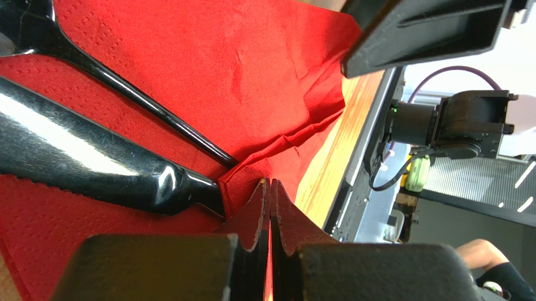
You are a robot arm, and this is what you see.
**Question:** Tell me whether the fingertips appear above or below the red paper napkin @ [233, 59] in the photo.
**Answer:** below

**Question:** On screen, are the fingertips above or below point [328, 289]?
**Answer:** above

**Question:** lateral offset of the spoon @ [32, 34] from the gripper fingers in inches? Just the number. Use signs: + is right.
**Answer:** -2.1

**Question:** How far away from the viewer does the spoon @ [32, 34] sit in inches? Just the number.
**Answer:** 2.4

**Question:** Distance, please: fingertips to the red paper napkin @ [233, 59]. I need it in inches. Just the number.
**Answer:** 2.7

